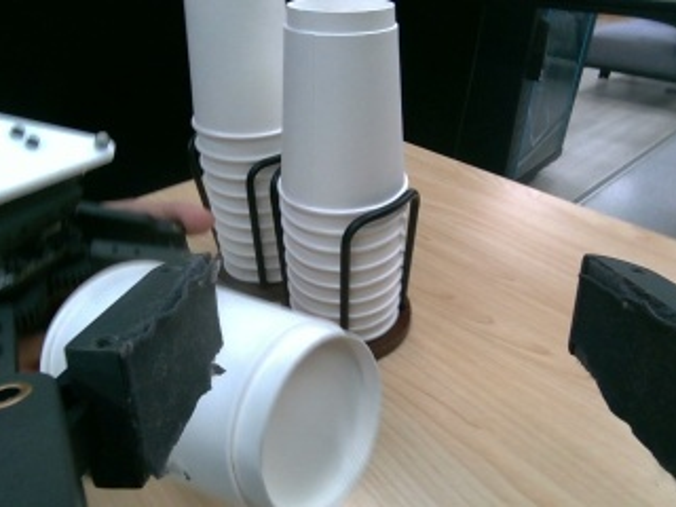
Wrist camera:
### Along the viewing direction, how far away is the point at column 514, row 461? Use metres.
That's 0.276 meters.

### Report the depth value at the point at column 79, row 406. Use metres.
Roughly 0.064 meters from the viewpoint.

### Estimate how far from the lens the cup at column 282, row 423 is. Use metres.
I'd estimate 0.141 meters.

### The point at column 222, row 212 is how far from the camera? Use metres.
The point at column 222, row 212 sits about 0.378 meters away.

